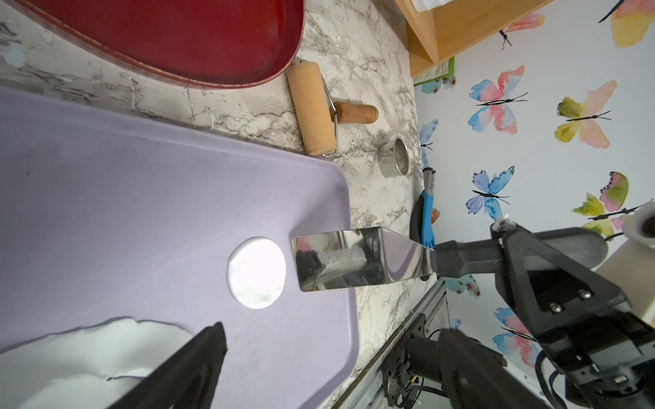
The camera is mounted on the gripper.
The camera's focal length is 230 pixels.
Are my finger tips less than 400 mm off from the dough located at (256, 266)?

yes

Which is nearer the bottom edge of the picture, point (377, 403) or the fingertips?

point (377, 403)

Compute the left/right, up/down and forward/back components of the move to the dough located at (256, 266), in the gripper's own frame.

left 73 mm / down 61 mm / forward 114 mm

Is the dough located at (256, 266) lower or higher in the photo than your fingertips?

higher

